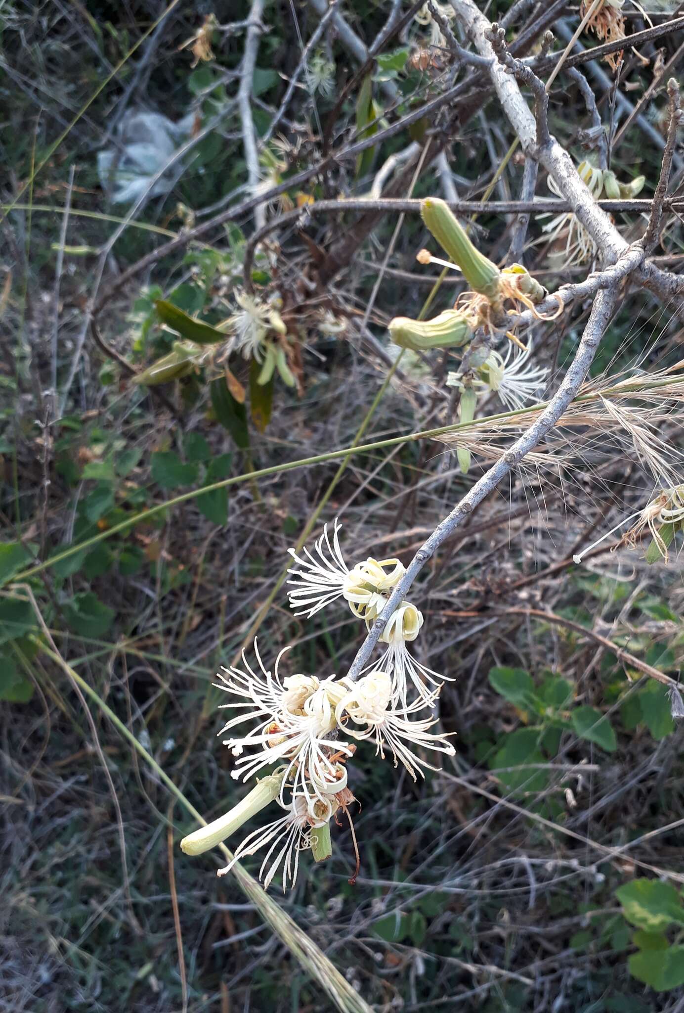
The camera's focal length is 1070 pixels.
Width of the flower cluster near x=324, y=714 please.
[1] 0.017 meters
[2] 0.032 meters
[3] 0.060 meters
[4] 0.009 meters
3
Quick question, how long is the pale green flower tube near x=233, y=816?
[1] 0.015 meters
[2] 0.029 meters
2
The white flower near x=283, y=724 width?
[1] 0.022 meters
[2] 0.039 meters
2
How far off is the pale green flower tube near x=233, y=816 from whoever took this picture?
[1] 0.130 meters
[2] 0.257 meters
2
